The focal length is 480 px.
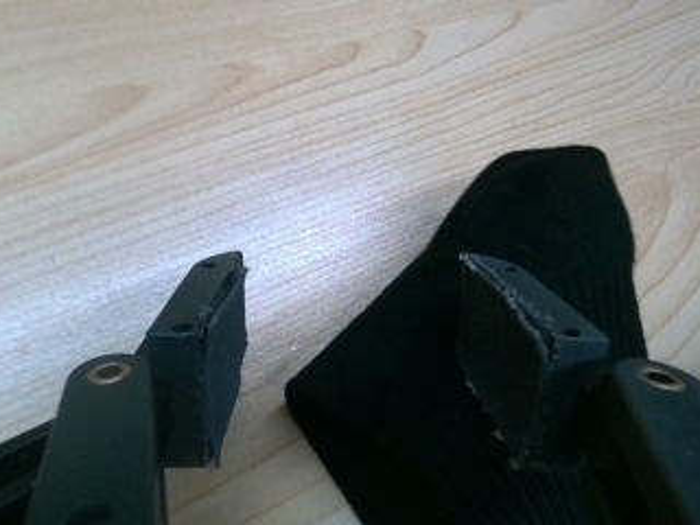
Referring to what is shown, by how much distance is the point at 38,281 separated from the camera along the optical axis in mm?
106

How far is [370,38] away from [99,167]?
11.6 cm

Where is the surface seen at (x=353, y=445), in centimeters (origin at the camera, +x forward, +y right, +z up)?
(9.5, 0.0, -3.6)

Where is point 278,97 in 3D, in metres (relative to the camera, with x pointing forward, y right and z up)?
(0.157, -0.024, 0.055)

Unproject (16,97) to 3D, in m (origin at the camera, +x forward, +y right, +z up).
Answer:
(0.124, -0.093, 0.046)

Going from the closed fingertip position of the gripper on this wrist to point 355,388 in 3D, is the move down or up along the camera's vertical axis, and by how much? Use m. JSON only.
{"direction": "down", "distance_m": 0.018}

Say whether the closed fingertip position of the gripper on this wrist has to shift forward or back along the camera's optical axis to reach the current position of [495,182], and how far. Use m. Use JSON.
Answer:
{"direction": "forward", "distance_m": 0.026}

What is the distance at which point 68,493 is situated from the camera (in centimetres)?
4.4

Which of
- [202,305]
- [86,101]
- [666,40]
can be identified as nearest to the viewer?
[202,305]

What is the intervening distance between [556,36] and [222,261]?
8.44 inches

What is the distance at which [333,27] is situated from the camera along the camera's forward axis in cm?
18.3

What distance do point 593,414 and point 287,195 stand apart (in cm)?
9.8

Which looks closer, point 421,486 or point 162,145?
point 421,486

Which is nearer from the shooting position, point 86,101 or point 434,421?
point 434,421

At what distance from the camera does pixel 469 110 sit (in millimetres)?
187

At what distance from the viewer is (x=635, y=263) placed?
178 mm

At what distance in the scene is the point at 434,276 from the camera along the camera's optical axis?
121 millimetres

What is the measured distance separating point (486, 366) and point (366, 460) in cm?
3.0

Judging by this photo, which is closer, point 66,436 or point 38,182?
point 66,436

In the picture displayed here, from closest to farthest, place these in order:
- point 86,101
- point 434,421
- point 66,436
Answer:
point 66,436
point 434,421
point 86,101

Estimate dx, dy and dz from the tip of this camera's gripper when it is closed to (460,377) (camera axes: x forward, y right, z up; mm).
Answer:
(-8, 25, -17)

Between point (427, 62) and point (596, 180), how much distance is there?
79mm

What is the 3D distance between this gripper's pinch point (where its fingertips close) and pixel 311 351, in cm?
2.0

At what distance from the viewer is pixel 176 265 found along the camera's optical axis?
12.0 cm

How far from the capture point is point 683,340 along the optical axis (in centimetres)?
17.1

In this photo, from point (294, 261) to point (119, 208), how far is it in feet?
0.160

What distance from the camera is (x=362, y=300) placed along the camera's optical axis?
0.134 m
